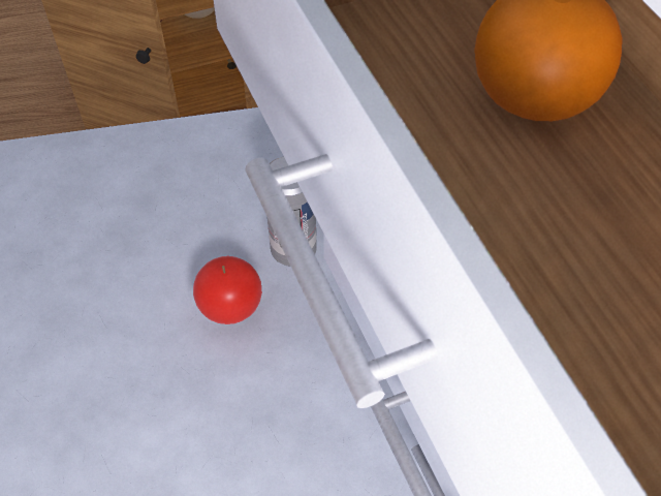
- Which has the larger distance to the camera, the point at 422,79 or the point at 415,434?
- The point at 415,434
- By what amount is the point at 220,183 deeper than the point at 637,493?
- 0.797 metres
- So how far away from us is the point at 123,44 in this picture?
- 1.612 metres
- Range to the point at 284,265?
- 0.940 metres
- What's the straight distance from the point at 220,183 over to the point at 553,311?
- 0.677 metres
